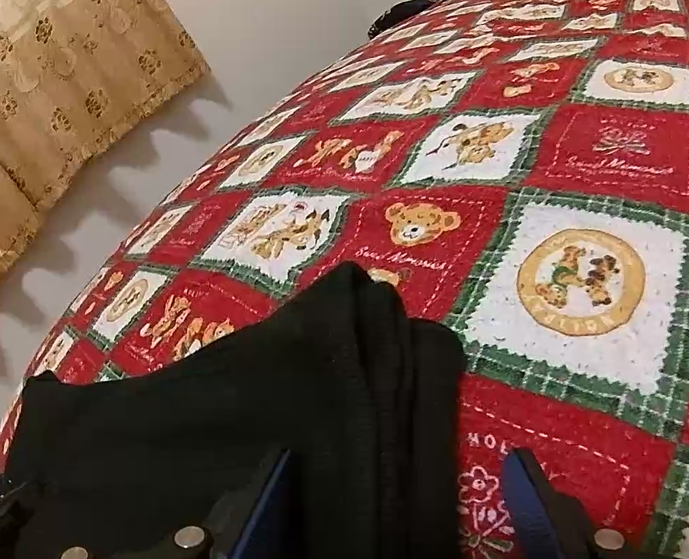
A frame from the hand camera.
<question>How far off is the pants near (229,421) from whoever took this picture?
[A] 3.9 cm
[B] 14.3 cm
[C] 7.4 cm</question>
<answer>[B]</answer>
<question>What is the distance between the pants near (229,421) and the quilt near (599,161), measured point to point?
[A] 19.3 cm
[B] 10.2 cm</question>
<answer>[A]</answer>
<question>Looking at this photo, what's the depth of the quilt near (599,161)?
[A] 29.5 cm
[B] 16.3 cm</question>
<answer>[B]</answer>
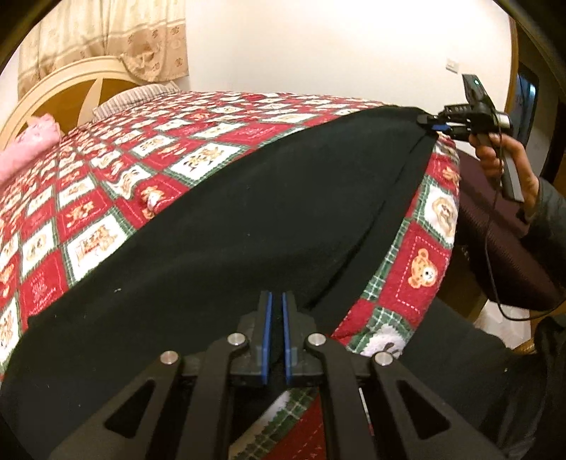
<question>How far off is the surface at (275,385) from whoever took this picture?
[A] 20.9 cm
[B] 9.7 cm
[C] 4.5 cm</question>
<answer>[B]</answer>
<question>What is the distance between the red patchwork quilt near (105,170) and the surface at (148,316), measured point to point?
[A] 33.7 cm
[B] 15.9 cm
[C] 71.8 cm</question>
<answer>[A]</answer>
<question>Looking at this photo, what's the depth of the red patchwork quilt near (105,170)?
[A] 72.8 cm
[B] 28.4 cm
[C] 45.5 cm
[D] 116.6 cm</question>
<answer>[B]</answer>
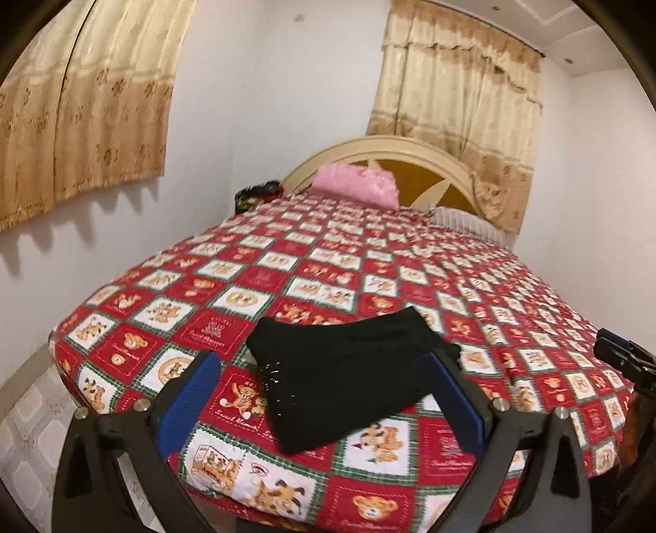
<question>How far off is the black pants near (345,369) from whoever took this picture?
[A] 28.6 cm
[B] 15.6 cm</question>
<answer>[A]</answer>
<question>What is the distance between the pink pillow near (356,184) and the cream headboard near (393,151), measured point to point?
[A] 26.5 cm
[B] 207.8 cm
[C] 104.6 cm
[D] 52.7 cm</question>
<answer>[D]</answer>
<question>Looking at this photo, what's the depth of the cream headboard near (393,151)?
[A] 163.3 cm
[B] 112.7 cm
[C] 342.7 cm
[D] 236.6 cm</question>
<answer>[A]</answer>
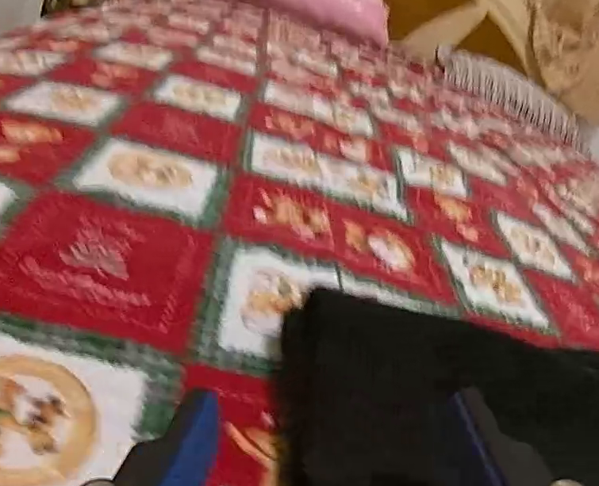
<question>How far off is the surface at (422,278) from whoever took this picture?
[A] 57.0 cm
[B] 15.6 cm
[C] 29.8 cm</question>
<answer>[C]</answer>
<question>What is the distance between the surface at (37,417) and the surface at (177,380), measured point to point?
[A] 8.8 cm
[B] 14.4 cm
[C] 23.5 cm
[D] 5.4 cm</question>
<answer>[D]</answer>
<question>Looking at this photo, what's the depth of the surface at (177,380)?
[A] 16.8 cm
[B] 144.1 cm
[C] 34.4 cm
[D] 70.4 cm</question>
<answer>[A]</answer>
